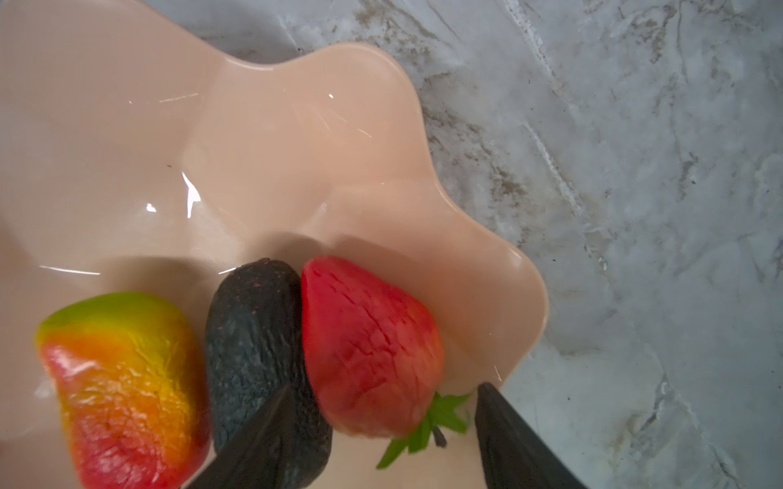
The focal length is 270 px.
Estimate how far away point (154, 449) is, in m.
0.102
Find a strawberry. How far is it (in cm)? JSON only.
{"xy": [371, 337], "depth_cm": 9.7}
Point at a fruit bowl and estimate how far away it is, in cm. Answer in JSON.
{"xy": [186, 161], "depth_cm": 12.0}
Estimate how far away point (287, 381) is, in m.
0.106
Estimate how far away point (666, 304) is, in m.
0.195
